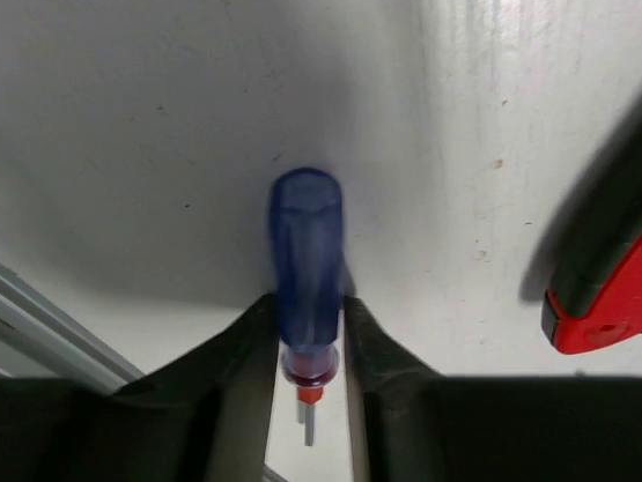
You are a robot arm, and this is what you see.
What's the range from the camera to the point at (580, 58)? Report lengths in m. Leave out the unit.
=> 0.093
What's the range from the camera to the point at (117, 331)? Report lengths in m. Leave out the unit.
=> 0.158
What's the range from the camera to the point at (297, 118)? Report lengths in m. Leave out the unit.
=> 0.101
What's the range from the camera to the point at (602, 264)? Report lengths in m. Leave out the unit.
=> 0.115
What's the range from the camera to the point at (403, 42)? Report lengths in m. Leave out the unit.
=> 0.089
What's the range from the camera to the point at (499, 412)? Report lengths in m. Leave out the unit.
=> 0.032
